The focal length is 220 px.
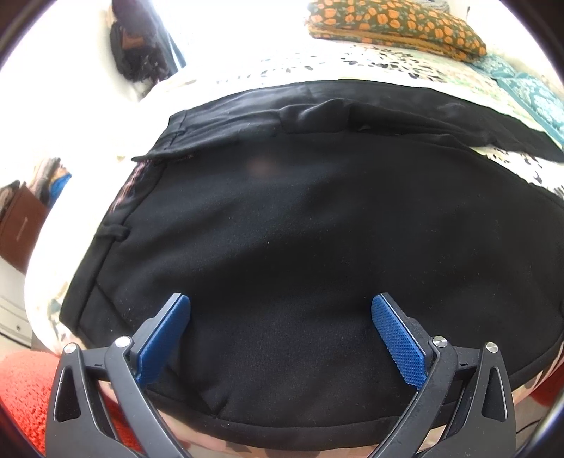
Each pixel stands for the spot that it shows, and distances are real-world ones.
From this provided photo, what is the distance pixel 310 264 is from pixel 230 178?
9.1 centimetres

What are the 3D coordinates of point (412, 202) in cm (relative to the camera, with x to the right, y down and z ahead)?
(9.0, -2.1, 12.7)

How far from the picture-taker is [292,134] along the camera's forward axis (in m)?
0.173

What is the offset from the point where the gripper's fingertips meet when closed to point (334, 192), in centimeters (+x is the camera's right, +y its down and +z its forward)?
(3.6, -6.2, 0.7)

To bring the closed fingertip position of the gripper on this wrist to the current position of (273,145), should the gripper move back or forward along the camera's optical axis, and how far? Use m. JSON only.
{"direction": "forward", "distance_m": 0.040}

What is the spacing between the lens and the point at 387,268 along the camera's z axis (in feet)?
0.355

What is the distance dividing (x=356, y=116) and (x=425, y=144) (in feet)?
0.231

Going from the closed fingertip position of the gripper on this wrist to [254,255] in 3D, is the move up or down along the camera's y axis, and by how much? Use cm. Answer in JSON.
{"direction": "up", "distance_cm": 2.3}

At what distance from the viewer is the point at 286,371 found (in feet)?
0.281

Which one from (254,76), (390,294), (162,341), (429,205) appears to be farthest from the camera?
(254,76)

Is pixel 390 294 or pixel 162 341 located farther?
pixel 390 294

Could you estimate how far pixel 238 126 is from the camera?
184 millimetres

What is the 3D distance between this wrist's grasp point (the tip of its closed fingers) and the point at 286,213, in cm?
4.7

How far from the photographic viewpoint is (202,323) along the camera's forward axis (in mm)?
104

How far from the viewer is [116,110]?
148.1 centimetres

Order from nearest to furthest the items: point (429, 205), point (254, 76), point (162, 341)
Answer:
point (162, 341)
point (429, 205)
point (254, 76)

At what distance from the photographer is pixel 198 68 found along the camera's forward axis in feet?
2.036

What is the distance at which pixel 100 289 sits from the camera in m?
0.122

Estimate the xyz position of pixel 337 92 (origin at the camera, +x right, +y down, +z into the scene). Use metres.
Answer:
(0.083, -0.200, 0.256)

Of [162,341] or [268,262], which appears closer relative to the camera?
[162,341]

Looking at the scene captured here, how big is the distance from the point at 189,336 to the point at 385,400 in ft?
0.343

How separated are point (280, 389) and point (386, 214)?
0.378ft

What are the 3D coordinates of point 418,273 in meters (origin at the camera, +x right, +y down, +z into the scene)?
(0.079, 0.023, 0.103)

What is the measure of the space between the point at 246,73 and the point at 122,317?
540mm

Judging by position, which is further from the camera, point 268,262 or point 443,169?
point 443,169

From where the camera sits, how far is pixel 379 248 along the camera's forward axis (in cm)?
11.4

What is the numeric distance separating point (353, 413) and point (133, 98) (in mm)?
2783
